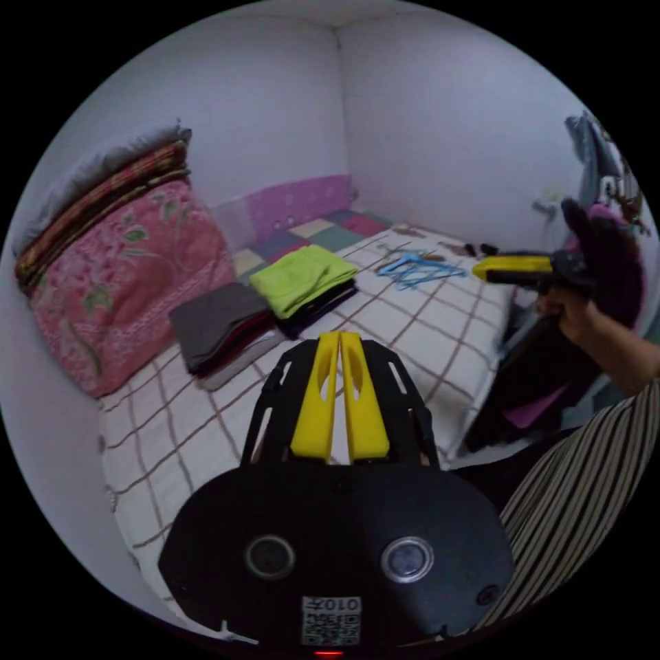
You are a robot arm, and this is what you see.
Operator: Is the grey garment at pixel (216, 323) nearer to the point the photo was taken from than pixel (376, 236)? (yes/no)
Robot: Yes
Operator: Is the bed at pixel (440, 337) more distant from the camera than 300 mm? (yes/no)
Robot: Yes
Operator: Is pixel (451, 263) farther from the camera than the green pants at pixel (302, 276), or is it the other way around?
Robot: Pixel (451, 263) sits farther back.
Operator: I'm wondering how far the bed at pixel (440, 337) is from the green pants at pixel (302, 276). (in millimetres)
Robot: Looks like 550 mm.
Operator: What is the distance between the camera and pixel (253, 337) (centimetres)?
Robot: Looks like 59.0 cm.
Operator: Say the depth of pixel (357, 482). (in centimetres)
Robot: Estimated at 4.7 cm.
